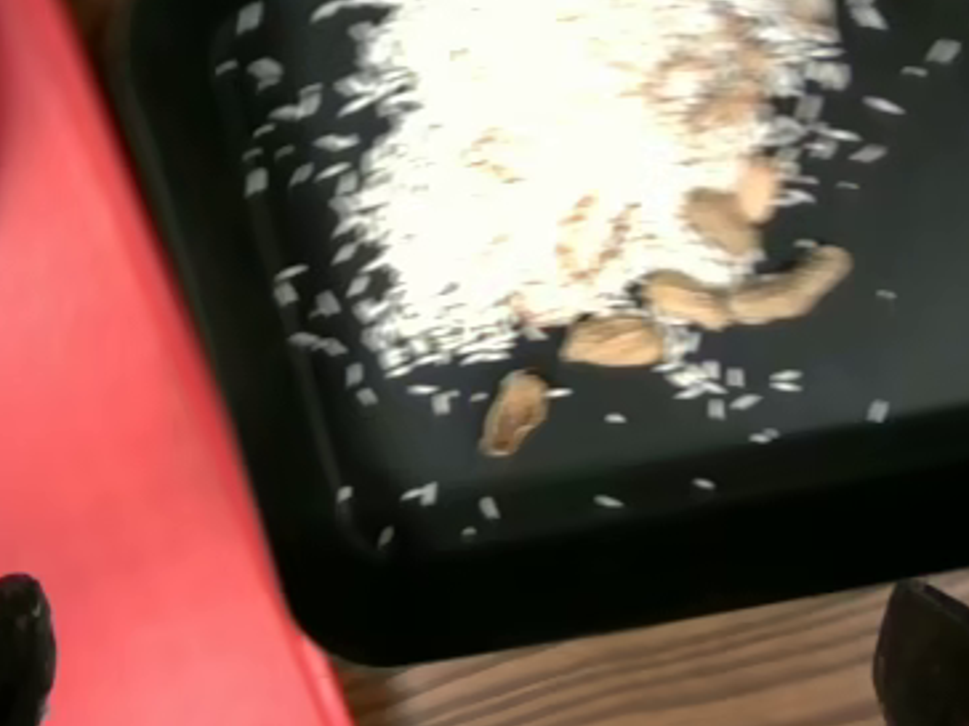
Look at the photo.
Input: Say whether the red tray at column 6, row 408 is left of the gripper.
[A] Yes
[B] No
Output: A
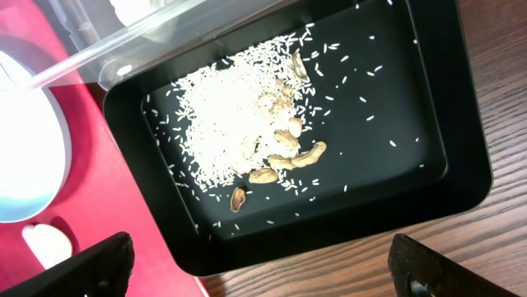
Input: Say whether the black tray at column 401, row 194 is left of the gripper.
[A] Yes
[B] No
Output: B
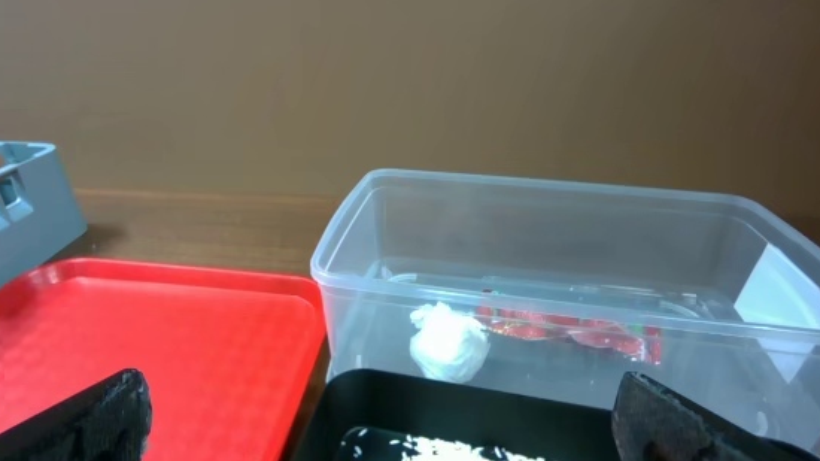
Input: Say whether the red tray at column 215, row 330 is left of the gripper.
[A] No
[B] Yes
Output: B
